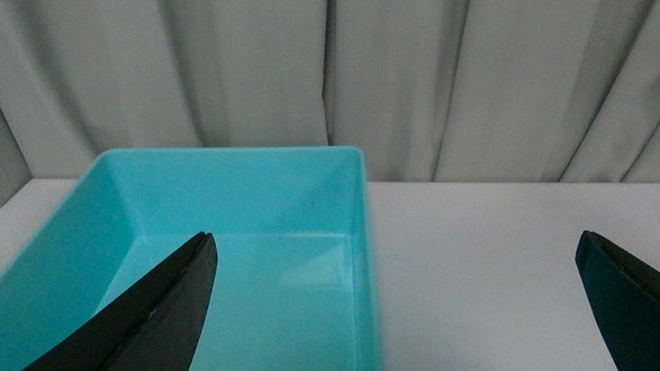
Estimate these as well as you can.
Measured at the fingertips, my distance to the turquoise rectangular plastic bin located at column 290, row 334 is 11.7 inches.
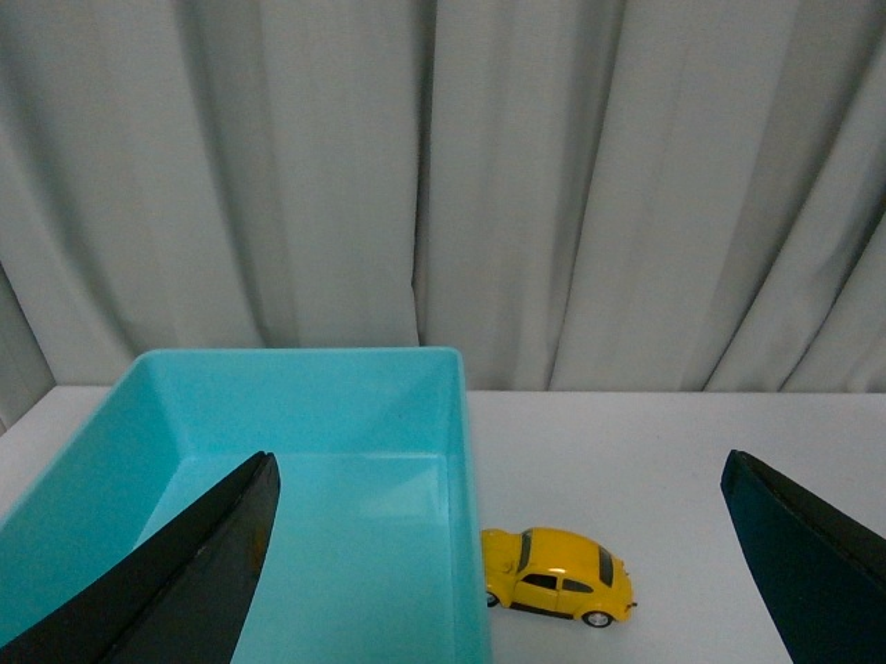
Measured at the fingertips, my distance to the turquoise rectangular plastic bin located at column 374, row 573 is 11.8 inches.
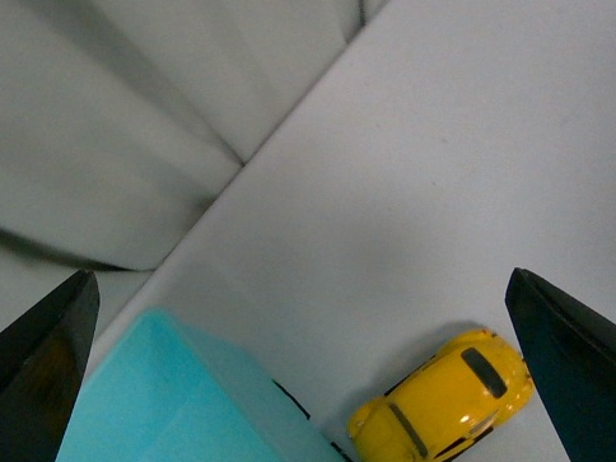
Measured at the fingertips, my distance to the teal bin located at column 180, row 404 is 11.4 inches.
